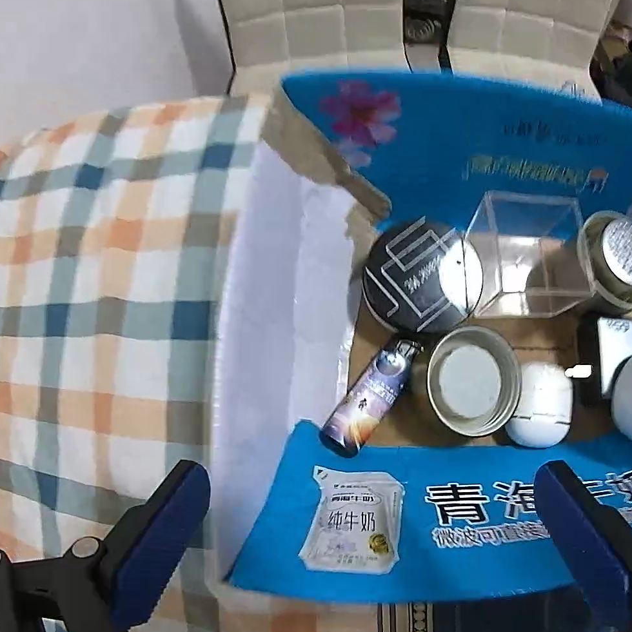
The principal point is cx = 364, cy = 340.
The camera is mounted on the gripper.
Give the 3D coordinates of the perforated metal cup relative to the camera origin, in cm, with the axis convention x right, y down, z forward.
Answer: 17.2, -6.1, 22.3
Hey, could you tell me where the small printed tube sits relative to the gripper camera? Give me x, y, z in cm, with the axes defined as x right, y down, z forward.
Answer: 0.2, 2.6, 24.8
